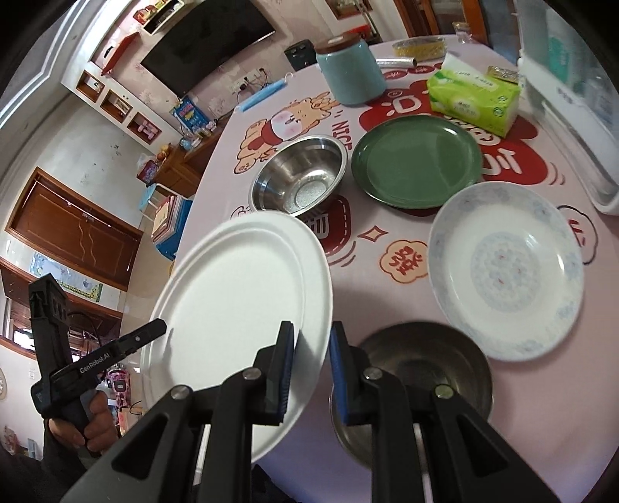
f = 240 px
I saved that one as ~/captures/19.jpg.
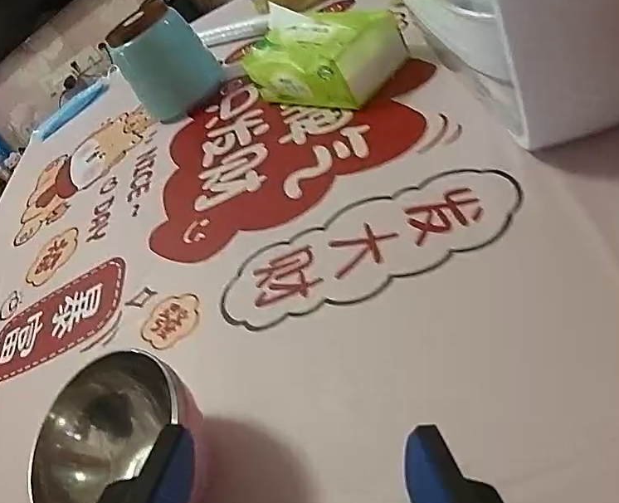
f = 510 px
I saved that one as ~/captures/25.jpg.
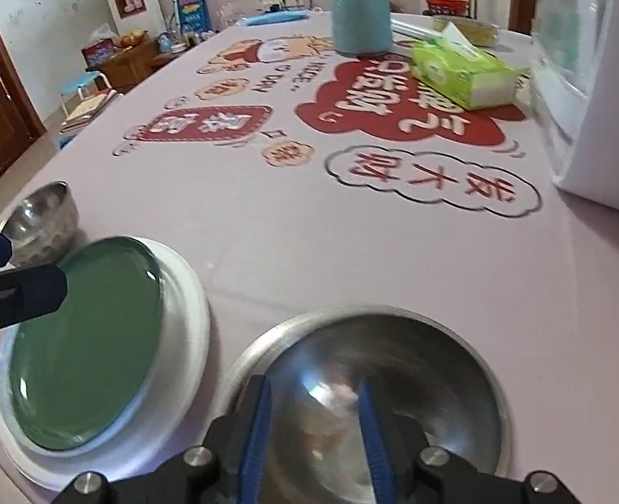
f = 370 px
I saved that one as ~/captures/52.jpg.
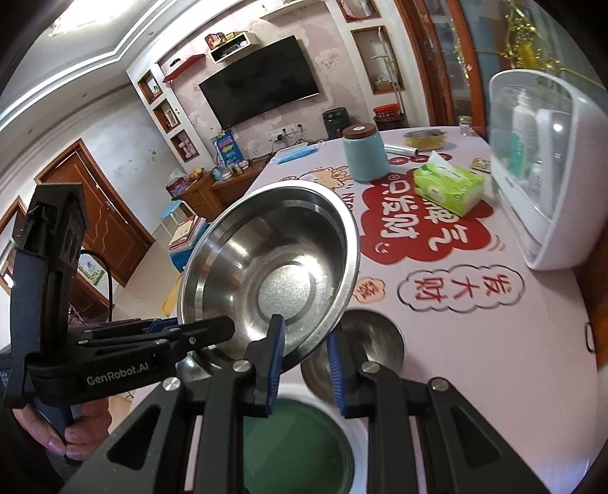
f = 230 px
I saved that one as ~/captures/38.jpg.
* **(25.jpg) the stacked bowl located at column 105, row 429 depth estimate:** 277 mm
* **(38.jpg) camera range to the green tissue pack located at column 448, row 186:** 368 mm
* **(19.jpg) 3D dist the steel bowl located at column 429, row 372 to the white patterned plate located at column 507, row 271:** 131 mm
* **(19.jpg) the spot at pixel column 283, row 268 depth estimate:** 169 mm
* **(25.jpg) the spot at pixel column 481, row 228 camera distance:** 309 mm
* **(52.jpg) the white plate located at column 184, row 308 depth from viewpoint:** 258 mm
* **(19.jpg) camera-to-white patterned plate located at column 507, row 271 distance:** 173 mm
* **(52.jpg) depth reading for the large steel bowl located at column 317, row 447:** 153 mm
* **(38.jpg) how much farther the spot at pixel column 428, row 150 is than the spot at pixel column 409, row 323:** 285 mm
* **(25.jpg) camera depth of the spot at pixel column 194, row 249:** 424 mm
